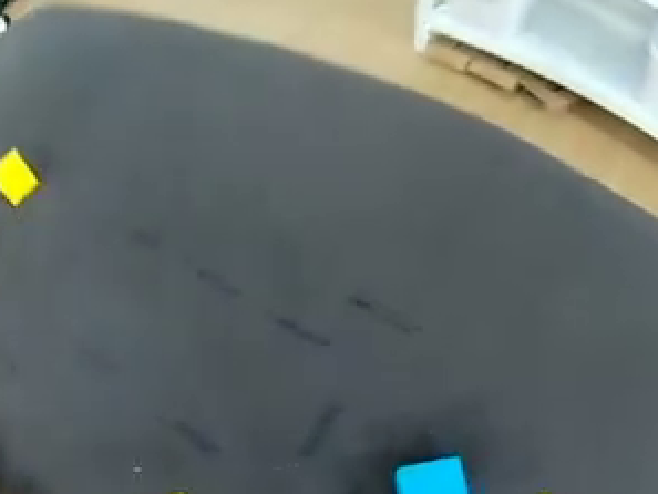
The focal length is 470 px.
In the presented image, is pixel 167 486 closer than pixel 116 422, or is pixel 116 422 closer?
pixel 167 486

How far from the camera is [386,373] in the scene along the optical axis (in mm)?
244

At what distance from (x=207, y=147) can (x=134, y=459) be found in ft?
0.747

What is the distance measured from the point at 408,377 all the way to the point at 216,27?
6.349 feet

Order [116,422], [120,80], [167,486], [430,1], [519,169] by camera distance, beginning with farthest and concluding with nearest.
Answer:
[430,1], [120,80], [519,169], [116,422], [167,486]

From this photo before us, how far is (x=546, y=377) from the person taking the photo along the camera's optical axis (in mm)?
234

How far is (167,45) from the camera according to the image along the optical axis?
17.47 inches

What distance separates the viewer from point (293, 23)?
175.6 cm

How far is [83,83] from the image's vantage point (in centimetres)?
43.1

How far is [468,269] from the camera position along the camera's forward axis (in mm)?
274

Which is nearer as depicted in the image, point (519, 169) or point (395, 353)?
point (395, 353)

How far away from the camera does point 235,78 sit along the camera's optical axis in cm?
39.4

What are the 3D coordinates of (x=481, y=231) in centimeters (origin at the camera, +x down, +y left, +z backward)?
(-1.2, -9.6, -28.8)

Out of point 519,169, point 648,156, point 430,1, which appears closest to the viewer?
point 519,169

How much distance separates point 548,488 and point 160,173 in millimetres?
333

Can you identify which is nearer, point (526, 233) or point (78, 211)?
point (526, 233)

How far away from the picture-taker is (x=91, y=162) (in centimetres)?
35.9

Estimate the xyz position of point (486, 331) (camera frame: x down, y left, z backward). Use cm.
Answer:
(4.6, -8.9, -25.2)

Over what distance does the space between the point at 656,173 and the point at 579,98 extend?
1.233 feet

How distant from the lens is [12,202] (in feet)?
1.119

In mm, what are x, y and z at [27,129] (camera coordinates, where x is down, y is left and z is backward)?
(-137, 312, -405)

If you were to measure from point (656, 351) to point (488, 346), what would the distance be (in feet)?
0.379

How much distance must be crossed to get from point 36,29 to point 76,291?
51.7 cm
